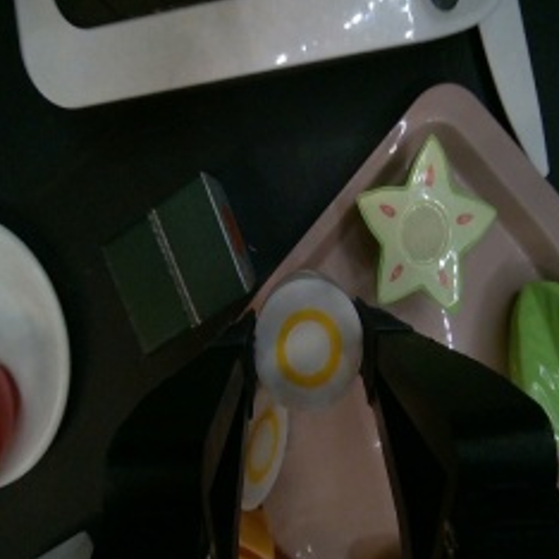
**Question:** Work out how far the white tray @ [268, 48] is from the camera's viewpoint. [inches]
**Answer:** The camera is separated from the white tray @ [268, 48] by 5.2 inches.

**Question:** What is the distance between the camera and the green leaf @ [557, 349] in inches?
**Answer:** The camera sees the green leaf @ [557, 349] at a depth of 5.6 inches.

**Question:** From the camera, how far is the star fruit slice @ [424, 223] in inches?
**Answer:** The camera is separated from the star fruit slice @ [424, 223] by 5.4 inches.

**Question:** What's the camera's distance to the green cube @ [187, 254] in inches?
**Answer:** From where the picture was taken, the green cube @ [187, 254] is about 5.5 inches away.

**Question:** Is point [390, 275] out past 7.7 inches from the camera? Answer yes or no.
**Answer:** no

